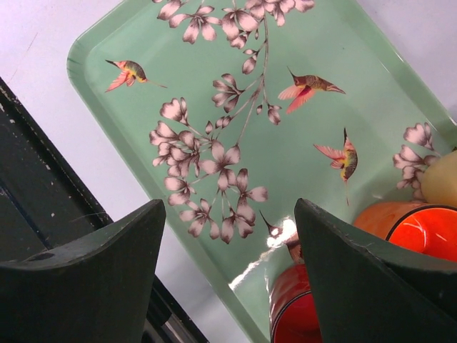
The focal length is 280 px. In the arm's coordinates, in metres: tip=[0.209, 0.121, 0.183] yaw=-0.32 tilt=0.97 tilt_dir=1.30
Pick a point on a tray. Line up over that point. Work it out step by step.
Tray: at (259, 157)
Spot straight below the gripper: (242, 200)
Offset right in the image ≈ 0.020 m
Offset up in the image ≈ 0.048 m
Image right, in the arm's axes = (cos(yaw), sin(yaw)) = (cos(-0.32), sin(-0.32)) = (0.949, -0.315)
Image up, in the arm's axes = (-sin(yaw), cos(yaw)) = (0.315, 0.949)
Move = offset right · image right + offset up · image up = 0.020 · (0.949, -0.315) + 0.048 · (0.315, 0.949) = (0.034, 0.039) m
Target = tip + move = (0.209, 0.121) + (0.034, 0.039) = (0.243, 0.160) m
Distance to move = √(0.034² + 0.039²) = 0.052 m
Lined up before the move (within 0.02 m)? 0.052 ≥ 0.02, so no
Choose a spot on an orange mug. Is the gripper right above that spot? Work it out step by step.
Orange mug: at (421, 228)
Spot straight below the gripper: (242, 200)
Offset right in the image ≈ 0.187 m
Offset up in the image ≈ -0.031 m
Image right, in the arm's axes = (cos(yaw), sin(yaw)) = (cos(-0.32), sin(-0.32)) = (0.949, -0.315)
Image up, in the arm's axes = (-sin(yaw), cos(yaw)) = (0.315, 0.949)
Move = offset right · image right + offset up · image up = 0.187 · (0.949, -0.315) + (-0.031) · (0.315, 0.949) = (0.168, -0.088) m
Target = tip + move = (0.209, 0.121) + (0.168, -0.088) = (0.377, 0.033) m
Distance to move = √(0.168² + (-0.088)²) = 0.190 m
Lined up (within 0.02 m)? 0.190 ≥ 0.02, so no
